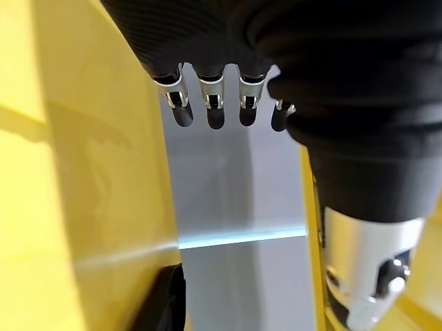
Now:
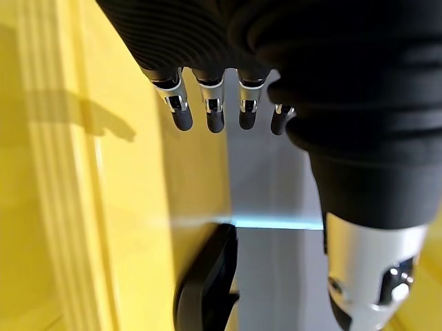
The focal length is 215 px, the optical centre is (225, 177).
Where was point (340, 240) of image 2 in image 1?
on the gripper
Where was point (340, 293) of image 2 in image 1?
on the gripper
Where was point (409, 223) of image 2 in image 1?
on the gripper
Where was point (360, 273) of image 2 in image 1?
on the gripper
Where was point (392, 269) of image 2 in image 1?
on the gripper
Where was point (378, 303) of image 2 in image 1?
on the gripper
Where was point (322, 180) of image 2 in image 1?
on the gripper
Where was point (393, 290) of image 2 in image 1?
on the gripper
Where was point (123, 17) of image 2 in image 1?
on the gripper
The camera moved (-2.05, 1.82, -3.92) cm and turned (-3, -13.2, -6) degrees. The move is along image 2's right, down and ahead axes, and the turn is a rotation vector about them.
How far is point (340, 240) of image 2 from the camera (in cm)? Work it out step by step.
Same point in image 1: it moves with the camera, so can't triangulate
Depth by eye ≈ 6.4 cm
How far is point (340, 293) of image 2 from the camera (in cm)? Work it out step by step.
Same point in image 1: it moves with the camera, so can't triangulate
Depth by eye ≈ 6.9 cm
